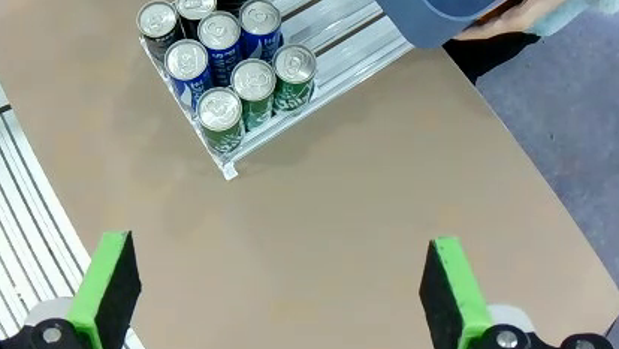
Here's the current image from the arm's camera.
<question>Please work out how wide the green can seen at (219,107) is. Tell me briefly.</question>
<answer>About 4.8 cm.</answer>
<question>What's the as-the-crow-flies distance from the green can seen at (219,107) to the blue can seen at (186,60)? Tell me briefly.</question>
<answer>7.0 cm or so.</answer>
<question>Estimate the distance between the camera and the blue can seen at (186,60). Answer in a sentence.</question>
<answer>It's about 62.6 cm away.</answer>
